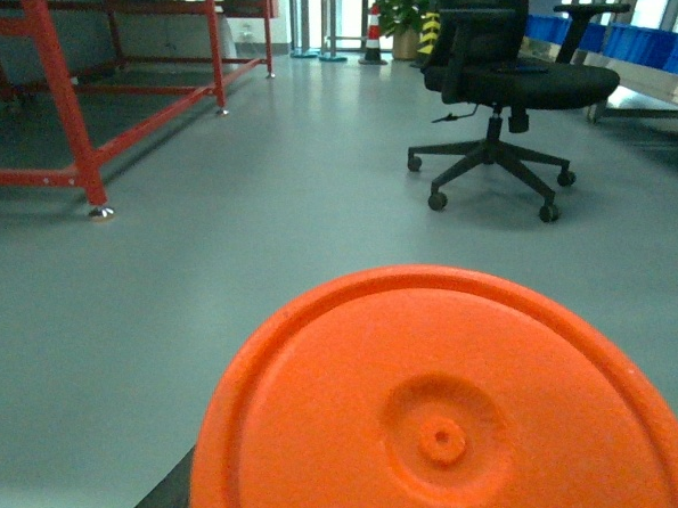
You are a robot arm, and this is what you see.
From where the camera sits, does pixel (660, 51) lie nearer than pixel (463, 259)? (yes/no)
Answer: no
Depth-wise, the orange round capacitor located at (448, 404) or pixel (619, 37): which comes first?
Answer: the orange round capacitor located at (448, 404)
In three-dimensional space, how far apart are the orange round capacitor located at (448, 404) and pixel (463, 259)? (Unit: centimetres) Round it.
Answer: 123 centimeters
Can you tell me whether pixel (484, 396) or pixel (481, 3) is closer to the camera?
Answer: pixel (484, 396)
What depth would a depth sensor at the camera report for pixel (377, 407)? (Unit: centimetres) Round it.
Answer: 10 centimeters
